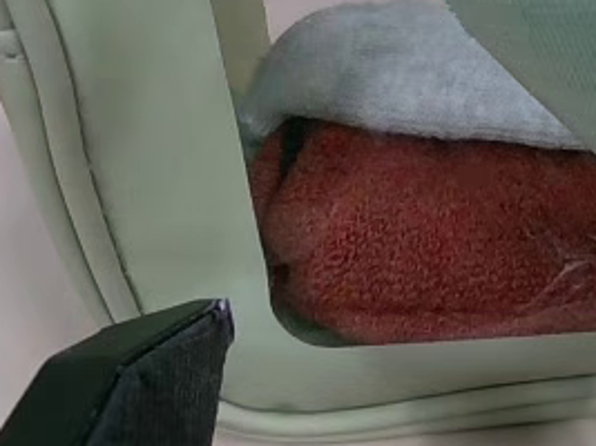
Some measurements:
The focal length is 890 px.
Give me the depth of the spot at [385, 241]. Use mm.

147 millimetres

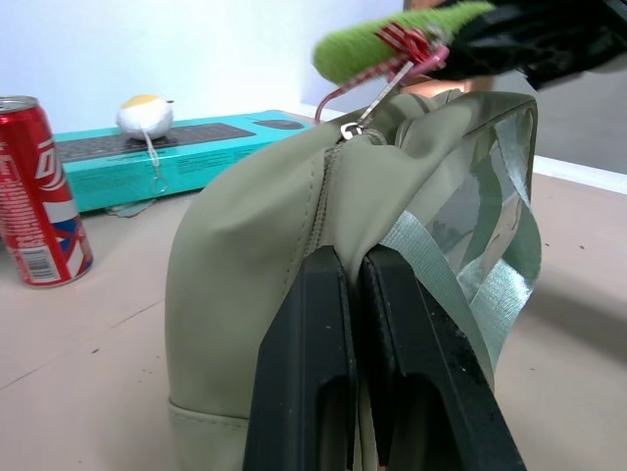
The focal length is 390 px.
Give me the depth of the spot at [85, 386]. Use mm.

231 millimetres

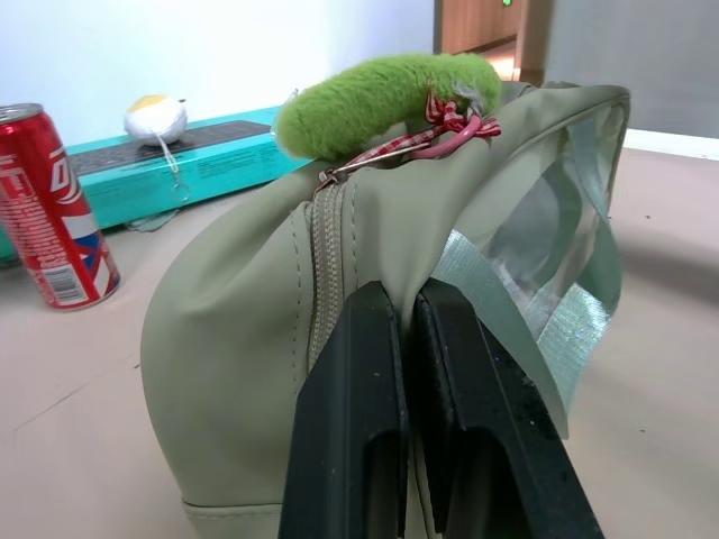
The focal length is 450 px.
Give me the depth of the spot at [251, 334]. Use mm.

107 millimetres

